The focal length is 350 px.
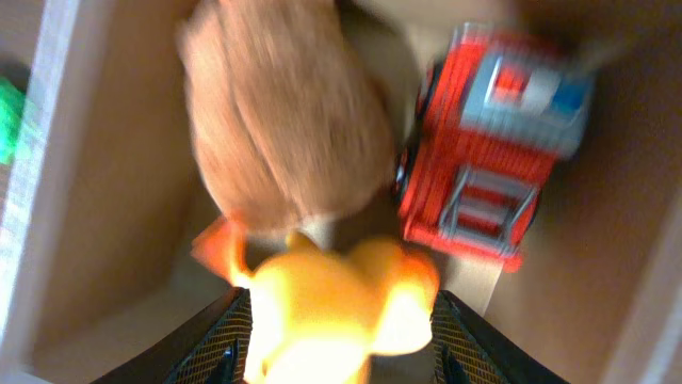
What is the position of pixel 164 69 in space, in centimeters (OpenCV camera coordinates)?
(-7.3, -5.1, 14.4)

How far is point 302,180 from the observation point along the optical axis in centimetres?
12.1

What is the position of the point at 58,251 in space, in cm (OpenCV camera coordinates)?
(-10.1, 2.2, 12.3)

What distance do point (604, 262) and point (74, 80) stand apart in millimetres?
178

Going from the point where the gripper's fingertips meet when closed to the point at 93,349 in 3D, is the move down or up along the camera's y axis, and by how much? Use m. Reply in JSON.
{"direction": "down", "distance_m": 0.035}

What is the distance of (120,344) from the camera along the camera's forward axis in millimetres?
162

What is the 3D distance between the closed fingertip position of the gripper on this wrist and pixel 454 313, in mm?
32

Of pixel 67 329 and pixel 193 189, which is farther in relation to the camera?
pixel 193 189

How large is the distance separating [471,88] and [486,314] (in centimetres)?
12.8

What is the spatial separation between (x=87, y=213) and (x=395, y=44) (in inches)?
6.33

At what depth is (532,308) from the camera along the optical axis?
14.4cm

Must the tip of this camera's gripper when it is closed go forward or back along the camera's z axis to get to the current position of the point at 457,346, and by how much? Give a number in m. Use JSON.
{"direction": "back", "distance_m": 0.020}

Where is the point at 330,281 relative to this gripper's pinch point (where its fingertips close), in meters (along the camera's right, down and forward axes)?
(-0.002, -0.005, 0.018)

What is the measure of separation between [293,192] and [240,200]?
2.0cm

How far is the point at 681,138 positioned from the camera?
94mm

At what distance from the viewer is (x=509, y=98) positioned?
0.12 metres

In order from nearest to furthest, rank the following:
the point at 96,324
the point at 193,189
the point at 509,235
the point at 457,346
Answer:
the point at 457,346 < the point at 509,235 < the point at 96,324 < the point at 193,189

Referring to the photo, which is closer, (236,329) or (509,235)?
(236,329)

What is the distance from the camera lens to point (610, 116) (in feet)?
0.41

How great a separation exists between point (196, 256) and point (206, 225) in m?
0.02

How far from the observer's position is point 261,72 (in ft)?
0.39

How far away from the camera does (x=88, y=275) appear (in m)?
0.14

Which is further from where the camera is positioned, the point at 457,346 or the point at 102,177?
the point at 102,177

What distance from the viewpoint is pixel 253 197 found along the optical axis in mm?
124

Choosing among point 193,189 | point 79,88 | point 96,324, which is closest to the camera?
point 79,88

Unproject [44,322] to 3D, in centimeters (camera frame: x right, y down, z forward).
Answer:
(-11.1, 5.0, 12.9)

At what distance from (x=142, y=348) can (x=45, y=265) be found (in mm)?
70
